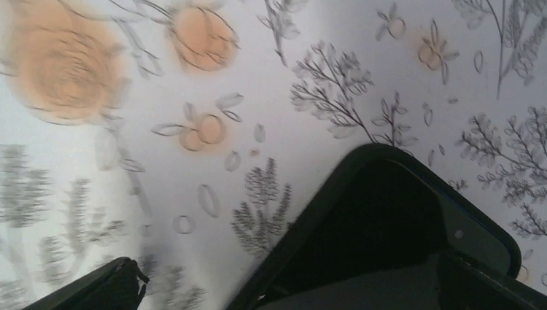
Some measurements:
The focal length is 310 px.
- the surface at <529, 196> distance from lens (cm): 11.1
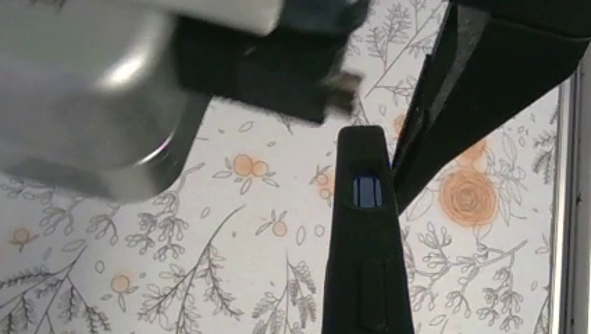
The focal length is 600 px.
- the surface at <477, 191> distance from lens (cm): 37.3
